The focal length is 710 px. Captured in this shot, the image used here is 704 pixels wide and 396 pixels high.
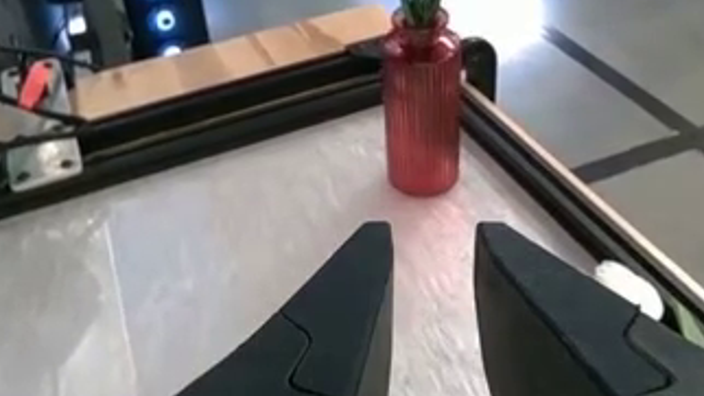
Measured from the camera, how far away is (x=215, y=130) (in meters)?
0.57

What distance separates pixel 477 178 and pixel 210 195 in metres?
0.20

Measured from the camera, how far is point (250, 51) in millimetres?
691

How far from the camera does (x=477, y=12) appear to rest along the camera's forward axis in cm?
258.3

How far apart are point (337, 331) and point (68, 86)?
0.61 meters

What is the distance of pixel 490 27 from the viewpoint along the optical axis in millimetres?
2480

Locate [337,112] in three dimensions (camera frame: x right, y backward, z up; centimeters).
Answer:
(-1.1, -59.8, 7.3)

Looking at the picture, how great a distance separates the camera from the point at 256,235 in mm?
494

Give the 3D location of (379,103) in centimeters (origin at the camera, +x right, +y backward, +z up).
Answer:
(2.4, -60.9, 8.2)

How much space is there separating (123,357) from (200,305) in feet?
0.17

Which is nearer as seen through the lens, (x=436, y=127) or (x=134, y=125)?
(x=436, y=127)

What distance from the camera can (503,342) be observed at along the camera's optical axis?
0.09 meters

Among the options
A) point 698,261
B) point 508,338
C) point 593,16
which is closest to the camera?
point 508,338

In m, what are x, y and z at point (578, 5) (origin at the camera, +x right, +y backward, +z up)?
(0.845, -2.557, 0.718)

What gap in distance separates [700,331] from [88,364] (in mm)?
340

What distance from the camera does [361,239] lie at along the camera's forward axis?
0.10 meters

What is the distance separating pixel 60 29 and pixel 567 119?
5.458 feet

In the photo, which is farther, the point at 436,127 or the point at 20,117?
the point at 20,117

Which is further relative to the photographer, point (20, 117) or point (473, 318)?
point (20, 117)

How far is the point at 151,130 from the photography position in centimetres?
59.0

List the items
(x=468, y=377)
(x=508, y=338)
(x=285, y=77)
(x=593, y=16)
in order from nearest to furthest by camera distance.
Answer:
1. (x=508, y=338)
2. (x=468, y=377)
3. (x=285, y=77)
4. (x=593, y=16)

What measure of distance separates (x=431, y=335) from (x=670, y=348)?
354 millimetres

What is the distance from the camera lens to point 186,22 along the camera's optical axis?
212.2cm
